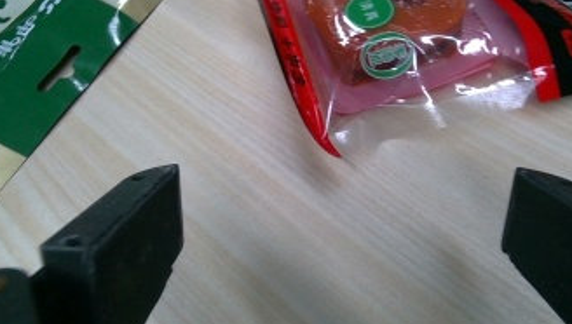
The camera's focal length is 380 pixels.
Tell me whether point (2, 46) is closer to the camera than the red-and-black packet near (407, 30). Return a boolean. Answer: false
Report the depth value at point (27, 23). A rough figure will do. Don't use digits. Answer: seventeen centimetres
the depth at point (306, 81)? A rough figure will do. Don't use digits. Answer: twelve centimetres
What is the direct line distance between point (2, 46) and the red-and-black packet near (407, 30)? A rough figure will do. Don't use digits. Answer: seventeen centimetres
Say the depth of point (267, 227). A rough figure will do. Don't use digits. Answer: twelve centimetres
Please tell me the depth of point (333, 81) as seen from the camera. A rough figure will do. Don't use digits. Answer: fourteen centimetres
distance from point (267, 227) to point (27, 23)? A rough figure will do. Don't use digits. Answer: fourteen centimetres
